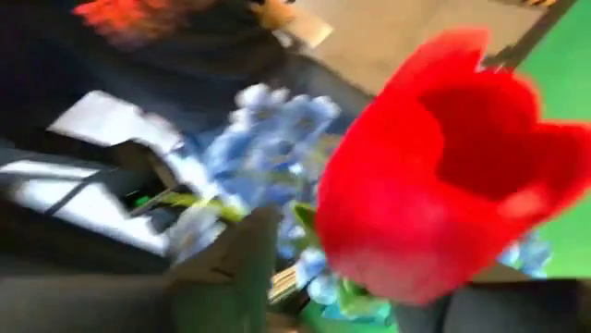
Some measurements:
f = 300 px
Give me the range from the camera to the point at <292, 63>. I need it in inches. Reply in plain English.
The point at <292, 63> sits about 32 in away.
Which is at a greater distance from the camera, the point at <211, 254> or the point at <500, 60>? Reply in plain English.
The point at <500, 60> is the more distant one.
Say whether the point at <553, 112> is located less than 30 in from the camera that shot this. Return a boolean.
True
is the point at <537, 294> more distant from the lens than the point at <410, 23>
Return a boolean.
False
